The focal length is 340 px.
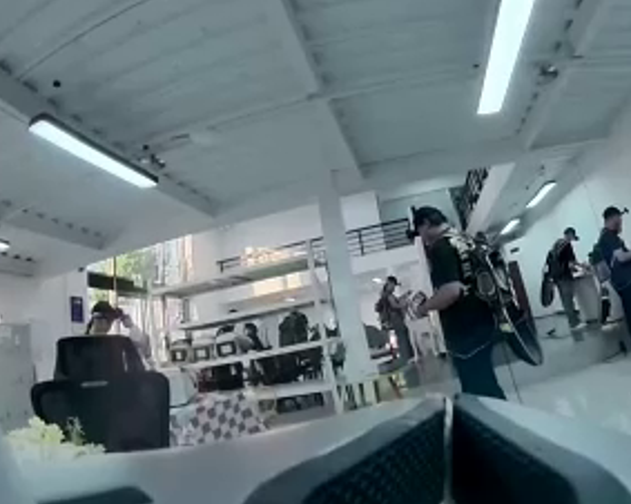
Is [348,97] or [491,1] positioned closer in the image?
[491,1]

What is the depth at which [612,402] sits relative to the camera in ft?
5.787

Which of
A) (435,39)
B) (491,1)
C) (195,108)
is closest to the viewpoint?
(491,1)

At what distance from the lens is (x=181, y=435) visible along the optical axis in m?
2.018

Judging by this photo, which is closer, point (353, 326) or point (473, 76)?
point (473, 76)

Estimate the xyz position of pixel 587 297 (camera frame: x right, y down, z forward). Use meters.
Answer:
(3.425, 0.672, 3.361)

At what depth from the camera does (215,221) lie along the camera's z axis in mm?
4508

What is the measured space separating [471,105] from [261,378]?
3.805m

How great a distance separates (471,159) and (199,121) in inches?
111.59

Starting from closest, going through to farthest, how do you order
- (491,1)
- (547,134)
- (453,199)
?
(491,1), (547,134), (453,199)

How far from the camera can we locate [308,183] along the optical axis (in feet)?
13.472

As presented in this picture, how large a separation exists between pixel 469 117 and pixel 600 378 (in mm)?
2989

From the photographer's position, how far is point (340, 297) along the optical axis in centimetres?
376.8

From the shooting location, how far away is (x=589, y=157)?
11.176ft

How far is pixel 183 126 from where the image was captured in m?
2.913

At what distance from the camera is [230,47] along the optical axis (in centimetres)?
213.8

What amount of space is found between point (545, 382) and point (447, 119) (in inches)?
120.03

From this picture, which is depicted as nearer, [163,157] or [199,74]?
[199,74]

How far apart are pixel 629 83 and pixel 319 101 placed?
10.547ft

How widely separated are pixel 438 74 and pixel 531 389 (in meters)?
3.242

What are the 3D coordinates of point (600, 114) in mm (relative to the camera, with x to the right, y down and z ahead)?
(3234, -1687, 2792)

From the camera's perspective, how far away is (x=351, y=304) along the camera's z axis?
3735 mm

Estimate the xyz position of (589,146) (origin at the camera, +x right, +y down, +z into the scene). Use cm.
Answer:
(350.0, -144.7, 328.2)
